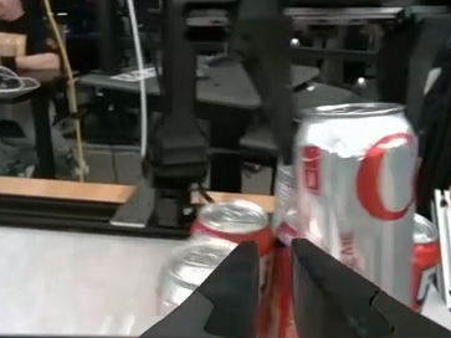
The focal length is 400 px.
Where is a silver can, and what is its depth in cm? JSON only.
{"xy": [198, 256], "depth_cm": 25.9}
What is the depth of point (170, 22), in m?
0.50
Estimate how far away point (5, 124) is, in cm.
233.6
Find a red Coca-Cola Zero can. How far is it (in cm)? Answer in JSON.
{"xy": [234, 220], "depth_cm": 30.8}
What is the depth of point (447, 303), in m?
0.49
